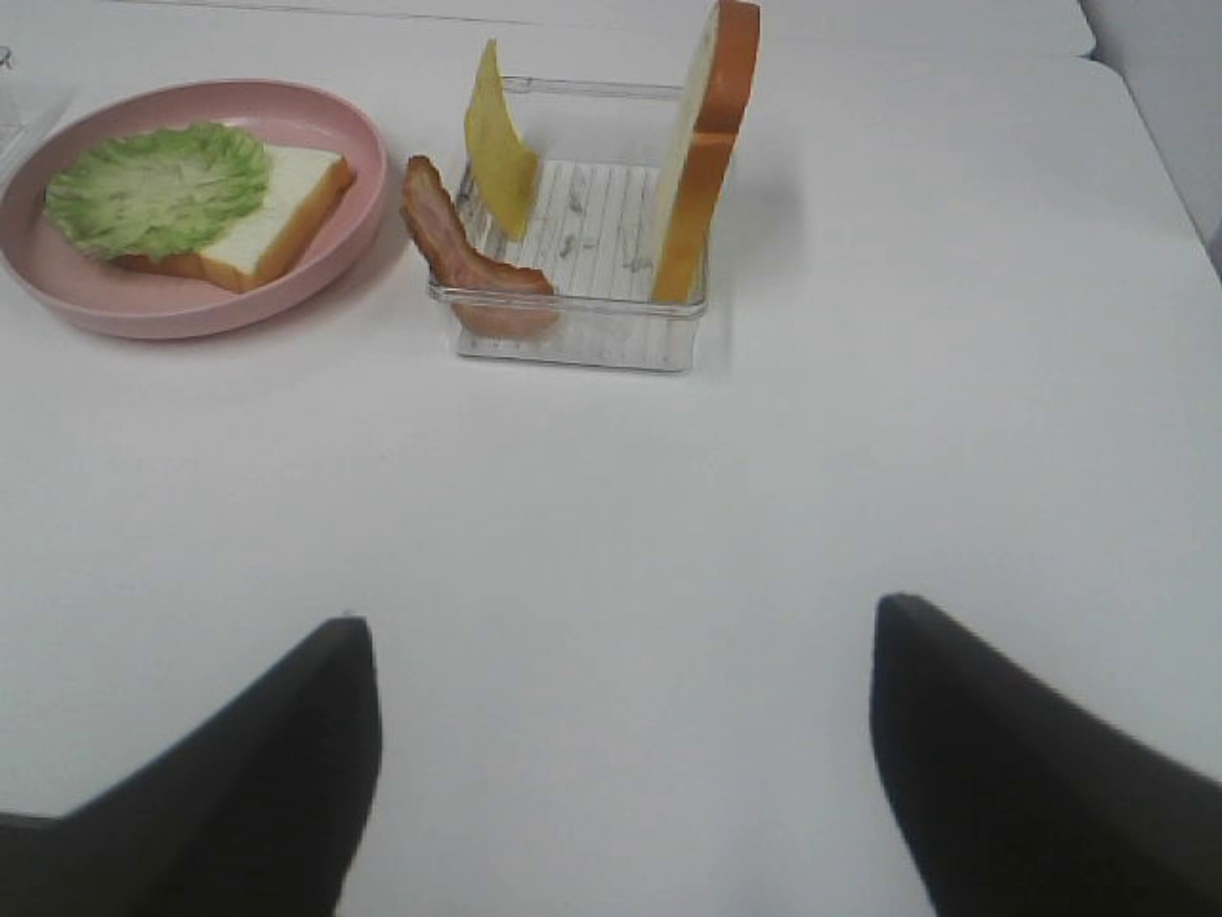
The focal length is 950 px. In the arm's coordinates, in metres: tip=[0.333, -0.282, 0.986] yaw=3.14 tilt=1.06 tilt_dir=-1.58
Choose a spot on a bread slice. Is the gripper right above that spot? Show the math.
Bread slice: pixel (260, 247)
Going straight down, the gripper lands: below the picture
Gap right in the picture ~ -0.171 m
Gap up in the picture ~ 0.335 m
Picture right, in the arm's axes = (cos(yaw), sin(yaw)) = (cos(3.14), sin(3.14)) = (-1.000, 0.002)
Picture up, in the arm's axes = (-sin(yaw), cos(yaw)) = (-0.002, -1.000)
Move = gap right * picture right + gap up * picture up = -0.171 * (-1.000, 0.002) + 0.335 * (-0.002, -1.000) = (0.170, -0.335) m
Target = tip + move = (0.333, -0.282) + (0.170, -0.335) = (0.503, -0.617) m
Distance to move = sqrt(0.170**2 + (-0.335)**2) = 0.376 m
Lined up (within 0.02 m)? 0.376 >= 0.02, so no
